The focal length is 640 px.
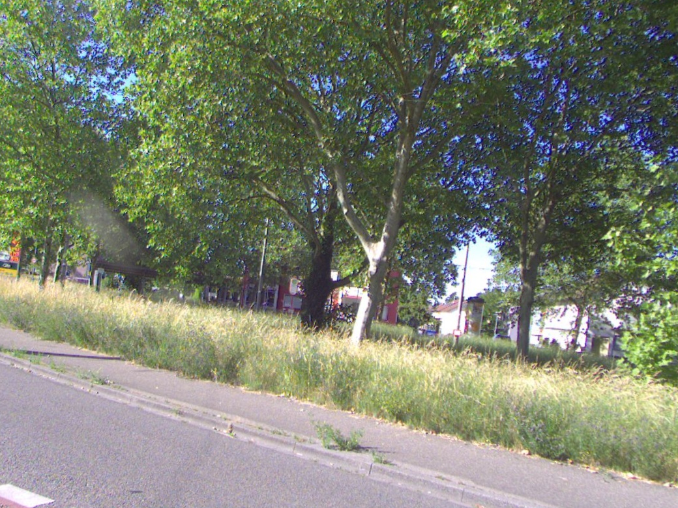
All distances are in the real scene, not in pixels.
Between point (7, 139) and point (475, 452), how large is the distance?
80.6 feet

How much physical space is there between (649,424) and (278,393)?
5.28 metres

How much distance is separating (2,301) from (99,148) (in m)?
11.4

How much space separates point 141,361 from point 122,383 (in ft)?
6.79

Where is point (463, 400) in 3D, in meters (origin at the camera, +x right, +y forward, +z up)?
(1.79, 9.58, -2.07)

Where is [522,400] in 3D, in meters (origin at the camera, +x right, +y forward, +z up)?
(2.34, 8.63, -1.84)

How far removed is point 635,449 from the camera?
8125 millimetres

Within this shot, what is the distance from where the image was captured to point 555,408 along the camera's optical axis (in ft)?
27.8

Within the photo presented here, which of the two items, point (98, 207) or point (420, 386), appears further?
point (98, 207)

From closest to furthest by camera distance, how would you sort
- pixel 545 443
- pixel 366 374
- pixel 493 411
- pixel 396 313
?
pixel 545 443 → pixel 493 411 → pixel 366 374 → pixel 396 313

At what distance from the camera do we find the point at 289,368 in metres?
10.7

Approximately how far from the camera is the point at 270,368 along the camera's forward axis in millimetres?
11275

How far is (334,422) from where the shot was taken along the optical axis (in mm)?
8900

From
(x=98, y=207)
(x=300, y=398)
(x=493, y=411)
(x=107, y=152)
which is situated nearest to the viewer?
(x=493, y=411)

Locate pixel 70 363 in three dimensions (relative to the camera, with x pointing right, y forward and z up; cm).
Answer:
(-503, 1145, -196)

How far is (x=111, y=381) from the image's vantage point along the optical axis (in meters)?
9.88

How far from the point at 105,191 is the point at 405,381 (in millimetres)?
17546

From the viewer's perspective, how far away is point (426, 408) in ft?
30.0

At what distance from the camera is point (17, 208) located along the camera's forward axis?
25934 millimetres

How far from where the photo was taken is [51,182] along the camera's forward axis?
25479 millimetres

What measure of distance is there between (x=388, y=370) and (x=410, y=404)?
1670 millimetres

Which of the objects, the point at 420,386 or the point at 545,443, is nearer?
the point at 545,443
